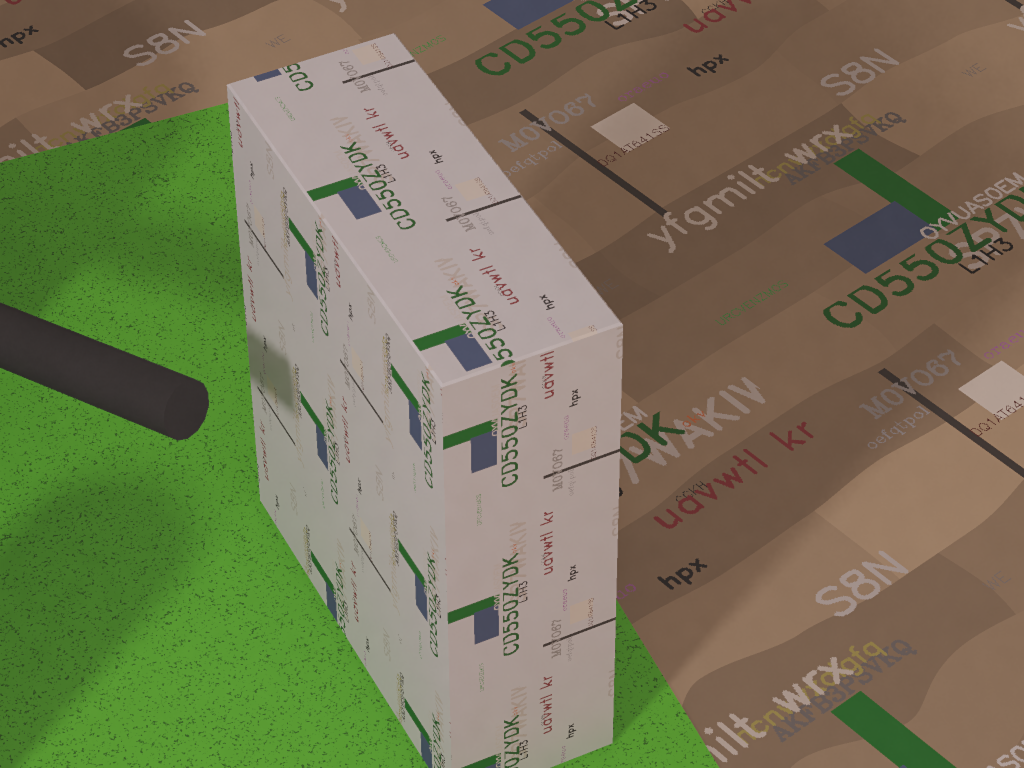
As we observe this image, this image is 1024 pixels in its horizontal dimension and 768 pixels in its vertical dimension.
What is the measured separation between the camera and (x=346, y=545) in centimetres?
119.1

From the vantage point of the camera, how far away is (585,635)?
114.6cm

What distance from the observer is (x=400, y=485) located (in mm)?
1106

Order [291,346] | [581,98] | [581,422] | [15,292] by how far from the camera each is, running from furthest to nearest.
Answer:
[581,98]
[15,292]
[291,346]
[581,422]

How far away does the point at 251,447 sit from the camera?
4.285 ft

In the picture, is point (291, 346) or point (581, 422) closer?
point (581, 422)

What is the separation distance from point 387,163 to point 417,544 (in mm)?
128

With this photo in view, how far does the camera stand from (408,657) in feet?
3.818

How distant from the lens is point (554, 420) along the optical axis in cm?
106.7

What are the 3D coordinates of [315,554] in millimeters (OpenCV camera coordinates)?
(-73, 64, 1234)

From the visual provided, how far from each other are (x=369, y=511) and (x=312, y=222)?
0.362 ft

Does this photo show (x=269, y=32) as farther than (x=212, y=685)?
Yes

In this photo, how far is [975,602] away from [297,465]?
0.260 metres

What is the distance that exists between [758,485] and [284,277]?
235 mm

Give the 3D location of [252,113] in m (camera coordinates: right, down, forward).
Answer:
(-0.089, -0.092, 1.130)

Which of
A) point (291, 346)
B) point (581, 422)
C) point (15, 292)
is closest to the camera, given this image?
point (581, 422)

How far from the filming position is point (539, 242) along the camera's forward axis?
1081mm

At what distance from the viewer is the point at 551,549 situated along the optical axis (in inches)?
43.62

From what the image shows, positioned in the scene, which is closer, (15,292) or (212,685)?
(212,685)

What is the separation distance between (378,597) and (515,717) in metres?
0.066

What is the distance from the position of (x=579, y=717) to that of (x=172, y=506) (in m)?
0.202

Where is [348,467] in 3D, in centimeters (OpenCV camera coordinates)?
(-5.7, 2.9, 115.7)

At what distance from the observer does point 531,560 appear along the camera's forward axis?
3.631ft
